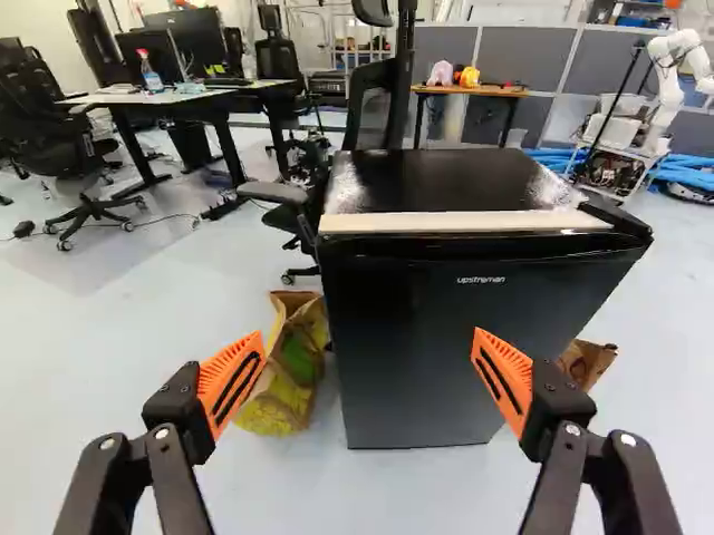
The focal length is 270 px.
Estimate depth: the small black fridge near (445, 324). (Unit: m) Use a full sentence. Answer: The camera is separated from the small black fridge near (445, 324) by 0.45 metres.
From where this photo was taken, how far away is the surface at (279, 274), in m? Use a full sentence. Answer: By my estimate, the surface at (279, 274) is 1.51 metres from the camera.
Along the viewing direction, how far away is the surface at (185, 207), in m? Use a full sentence. Answer: In camera coordinates, the surface at (185, 207) has a depth of 2.15 metres.
What is the Euclidean distance between the small black fridge near (445, 324) and the surface at (555, 391), in m? Use a full sentence. Answer: The distance of the small black fridge near (445, 324) from the surface at (555, 391) is about 0.34 metres.
